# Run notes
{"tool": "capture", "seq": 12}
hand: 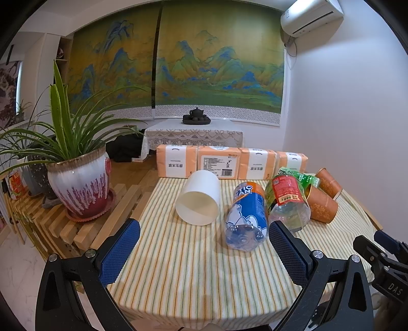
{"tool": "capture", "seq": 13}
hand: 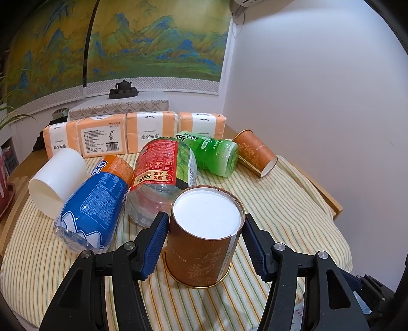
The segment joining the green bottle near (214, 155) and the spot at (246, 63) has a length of 146 cm.
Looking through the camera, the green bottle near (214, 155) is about 26 cm away.
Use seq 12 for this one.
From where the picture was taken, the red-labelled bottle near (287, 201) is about 23 cm away.
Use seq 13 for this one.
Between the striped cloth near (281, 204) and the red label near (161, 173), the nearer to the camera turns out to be the red label.
